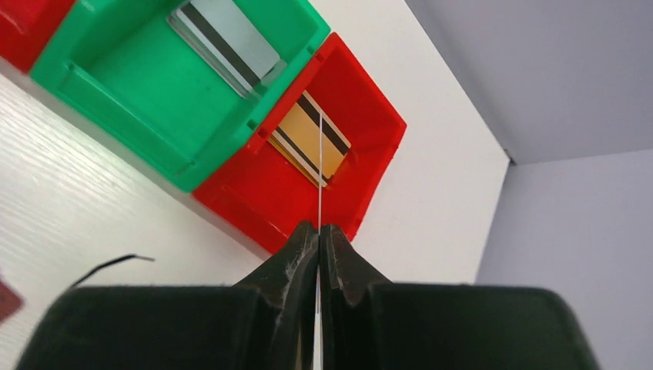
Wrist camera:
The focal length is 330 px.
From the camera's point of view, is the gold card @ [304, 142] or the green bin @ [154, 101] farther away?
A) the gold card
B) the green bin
A
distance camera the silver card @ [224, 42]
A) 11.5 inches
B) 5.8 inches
A
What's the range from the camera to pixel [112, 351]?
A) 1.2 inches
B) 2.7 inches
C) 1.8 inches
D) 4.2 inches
A
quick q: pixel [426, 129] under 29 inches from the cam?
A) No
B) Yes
B
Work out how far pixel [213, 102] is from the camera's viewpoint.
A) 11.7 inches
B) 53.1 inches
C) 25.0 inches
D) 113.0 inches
A
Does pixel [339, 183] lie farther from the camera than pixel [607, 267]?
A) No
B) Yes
A
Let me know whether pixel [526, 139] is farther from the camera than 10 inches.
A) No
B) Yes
B
